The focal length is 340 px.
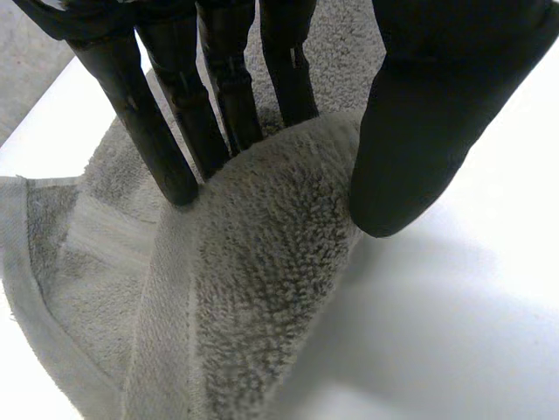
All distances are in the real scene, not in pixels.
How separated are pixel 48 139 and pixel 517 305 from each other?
605 mm

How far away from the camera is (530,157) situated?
0.541 feet

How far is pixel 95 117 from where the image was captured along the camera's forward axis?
0.492 m

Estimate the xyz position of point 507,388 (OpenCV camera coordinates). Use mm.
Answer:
(88, 69, 132)

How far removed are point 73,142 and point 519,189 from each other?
1.712ft

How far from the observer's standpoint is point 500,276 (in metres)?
0.149

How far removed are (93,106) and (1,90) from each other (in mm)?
212

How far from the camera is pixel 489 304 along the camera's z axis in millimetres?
146

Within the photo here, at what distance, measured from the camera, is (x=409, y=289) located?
159mm

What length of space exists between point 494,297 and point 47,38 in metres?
0.798

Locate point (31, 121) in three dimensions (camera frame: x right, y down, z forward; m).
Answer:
(-0.427, -0.157, 0.581)

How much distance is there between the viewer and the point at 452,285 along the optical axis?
0.505 feet

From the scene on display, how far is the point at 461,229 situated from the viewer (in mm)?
163

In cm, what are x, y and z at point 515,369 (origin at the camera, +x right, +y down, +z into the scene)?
(9.3, 6.2, 13.4)

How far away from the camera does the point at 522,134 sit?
170 mm

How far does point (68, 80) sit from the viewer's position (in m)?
0.606
